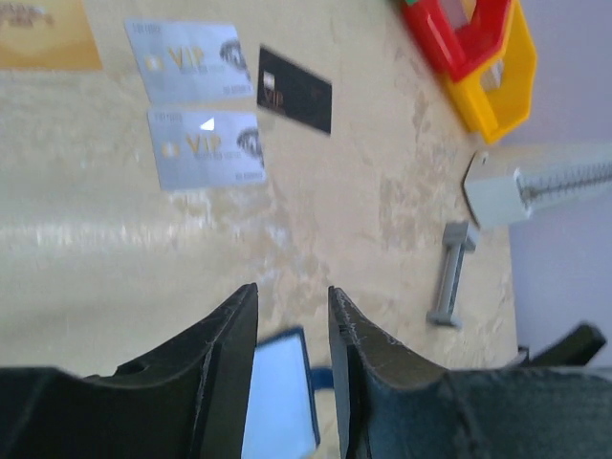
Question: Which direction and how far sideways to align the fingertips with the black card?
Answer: 0.9 cm to the left

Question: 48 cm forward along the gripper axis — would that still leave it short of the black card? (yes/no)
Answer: no

